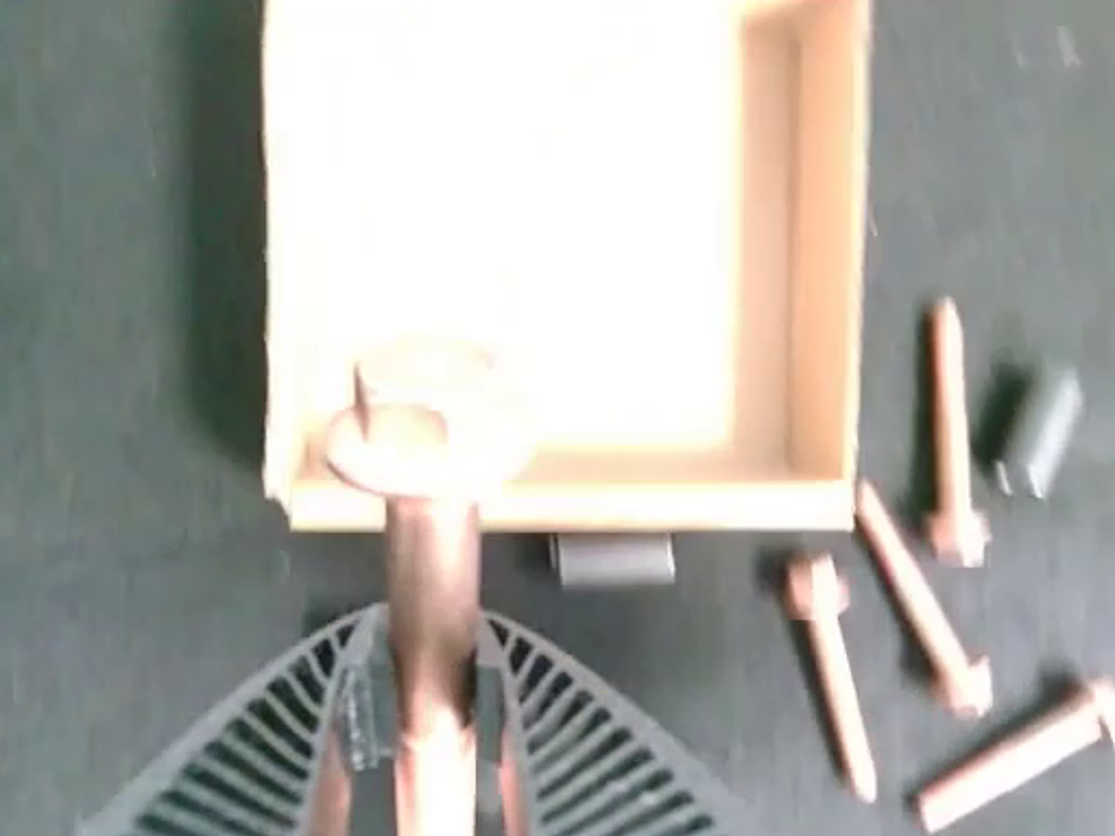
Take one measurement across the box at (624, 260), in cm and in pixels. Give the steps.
True size ≈ 15.4 cm
Edge pixels: (269, 260), (860, 260)
Size in pixels = 860 - 269 = 591 px
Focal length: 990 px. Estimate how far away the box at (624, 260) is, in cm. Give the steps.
Distance from the camera = focal length × true size / size in pixels = 990 × 15.4 / 591 = 25.8 cm
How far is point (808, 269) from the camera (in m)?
0.28
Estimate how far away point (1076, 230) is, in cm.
30.3
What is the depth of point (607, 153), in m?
0.28
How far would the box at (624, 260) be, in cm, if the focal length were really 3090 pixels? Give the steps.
Distance from the camera = focal length × true size / size in pixels = 3090 × 15.4 / 591 = 80.5 cm
